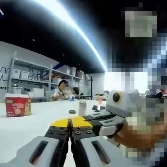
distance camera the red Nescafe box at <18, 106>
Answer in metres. 0.41 meters
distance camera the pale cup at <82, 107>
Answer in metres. 0.69 meters
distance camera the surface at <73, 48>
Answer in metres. 2.76 meters
